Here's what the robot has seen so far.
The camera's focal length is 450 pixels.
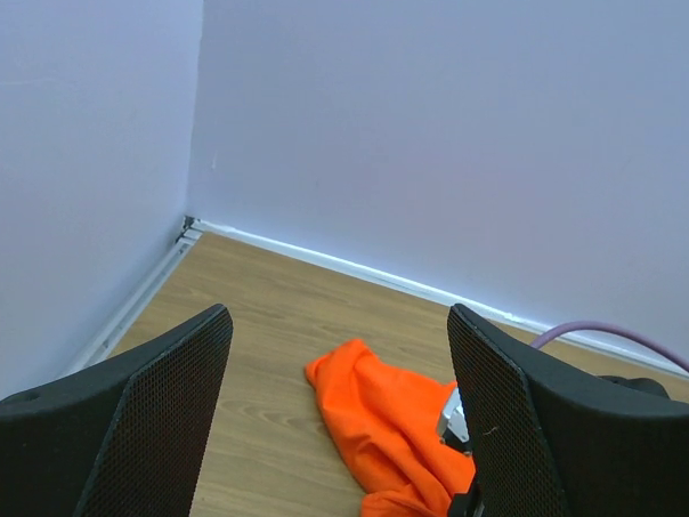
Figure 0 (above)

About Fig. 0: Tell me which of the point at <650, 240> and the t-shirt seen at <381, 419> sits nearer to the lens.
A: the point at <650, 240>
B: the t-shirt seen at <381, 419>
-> B
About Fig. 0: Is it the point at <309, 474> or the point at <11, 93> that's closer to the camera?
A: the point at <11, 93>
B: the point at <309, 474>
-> A
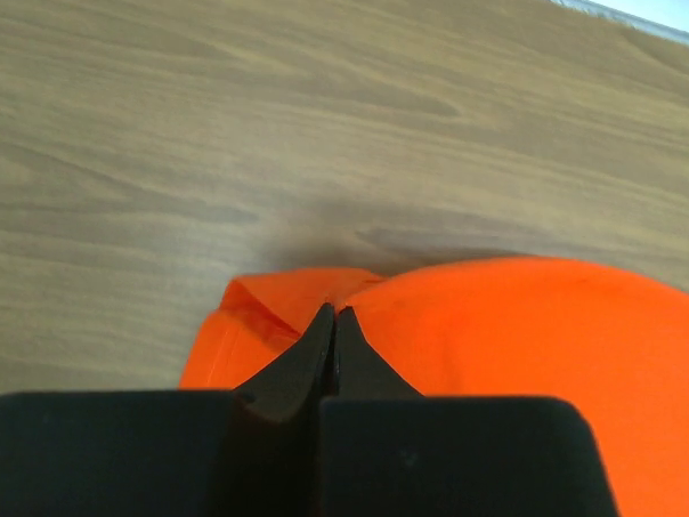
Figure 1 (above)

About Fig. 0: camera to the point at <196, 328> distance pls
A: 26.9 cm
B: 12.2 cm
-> B
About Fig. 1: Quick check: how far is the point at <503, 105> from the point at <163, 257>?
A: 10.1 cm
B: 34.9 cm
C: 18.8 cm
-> C
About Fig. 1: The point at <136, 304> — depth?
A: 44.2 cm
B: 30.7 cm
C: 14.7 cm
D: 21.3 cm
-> D
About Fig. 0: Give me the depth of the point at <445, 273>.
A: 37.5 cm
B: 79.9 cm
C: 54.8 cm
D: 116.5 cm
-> B
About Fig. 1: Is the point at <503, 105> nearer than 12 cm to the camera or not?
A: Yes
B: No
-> B
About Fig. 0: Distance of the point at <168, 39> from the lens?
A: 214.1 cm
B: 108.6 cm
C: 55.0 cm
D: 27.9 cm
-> C
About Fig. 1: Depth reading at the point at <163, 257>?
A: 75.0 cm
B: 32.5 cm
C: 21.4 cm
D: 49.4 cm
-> C
